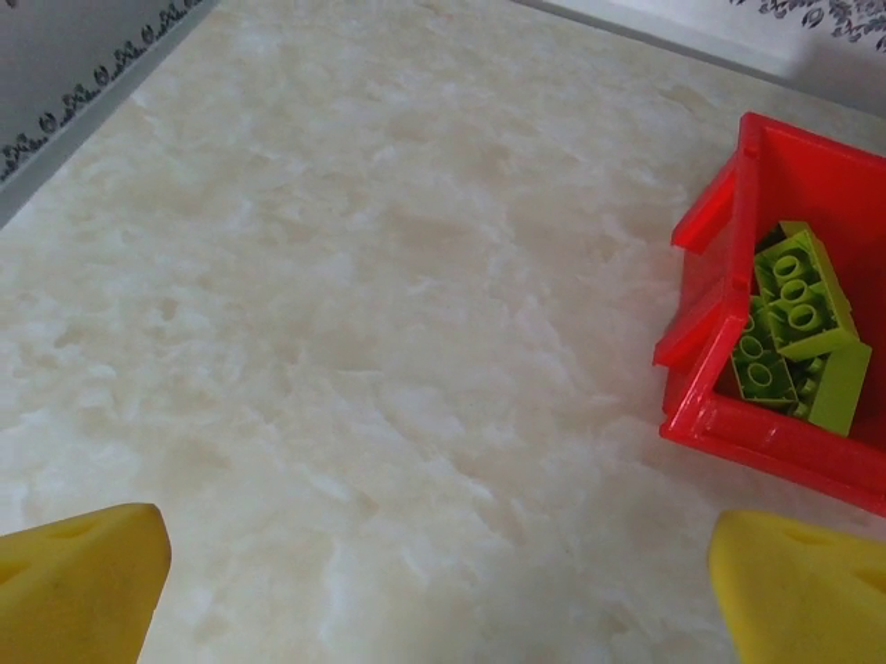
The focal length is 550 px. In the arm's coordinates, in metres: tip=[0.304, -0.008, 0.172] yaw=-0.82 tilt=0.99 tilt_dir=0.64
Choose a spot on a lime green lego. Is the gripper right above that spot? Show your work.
Lime green lego: at (828, 381)
Spot straight below the gripper: (377, 604)
Offset right in the image ≈ 0.218 m
Offset up in the image ≈ 0.100 m
Image right, in the arm's axes = (cos(yaw), sin(yaw)) = (cos(-0.82), sin(-0.82)) = (0.682, -0.731)
Image up, in the arm's axes = (-sin(yaw), cos(yaw)) = (0.731, 0.682)
Move = offset right × image right + offset up × image up = 0.218 × (0.682, -0.731) + 0.100 × (0.731, 0.682) = (0.222, -0.091) m
Target = tip + move = (0.304, -0.008) + (0.222, -0.091) = (0.526, -0.099) m
Length of the move = √(0.222² + (-0.091)²) = 0.240 m
Lined up (within 0.02 m)? 0.240 ≥ 0.02, so no
